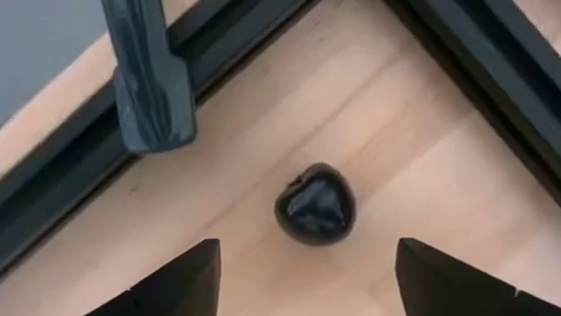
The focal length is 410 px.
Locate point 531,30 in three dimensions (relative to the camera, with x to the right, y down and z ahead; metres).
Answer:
(0.077, -0.039, 0.127)

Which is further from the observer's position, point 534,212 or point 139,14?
point 534,212

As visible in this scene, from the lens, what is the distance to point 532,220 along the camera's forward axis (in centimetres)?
14.1

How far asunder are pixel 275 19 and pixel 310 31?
24 millimetres

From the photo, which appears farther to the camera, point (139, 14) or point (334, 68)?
point (334, 68)

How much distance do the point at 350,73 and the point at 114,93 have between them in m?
0.079

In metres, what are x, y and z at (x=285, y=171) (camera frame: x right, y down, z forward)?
(0.002, 0.005, 0.146)

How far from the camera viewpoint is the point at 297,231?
13.0cm

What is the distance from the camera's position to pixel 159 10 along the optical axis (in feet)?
0.382

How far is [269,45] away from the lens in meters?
0.146

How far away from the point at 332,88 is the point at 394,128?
0.026m

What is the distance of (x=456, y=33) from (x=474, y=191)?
0.178ft

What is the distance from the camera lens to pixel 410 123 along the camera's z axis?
0.145m

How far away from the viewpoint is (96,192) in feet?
0.482

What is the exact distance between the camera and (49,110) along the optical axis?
14.7 cm

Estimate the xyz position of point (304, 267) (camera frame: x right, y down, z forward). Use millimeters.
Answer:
(9, 39, 144)

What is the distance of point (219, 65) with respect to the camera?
0.127m

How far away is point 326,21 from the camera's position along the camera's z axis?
0.147 meters

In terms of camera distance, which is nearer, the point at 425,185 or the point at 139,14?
the point at 139,14

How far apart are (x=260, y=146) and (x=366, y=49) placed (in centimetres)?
5.1

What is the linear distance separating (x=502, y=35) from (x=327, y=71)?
5.6 cm
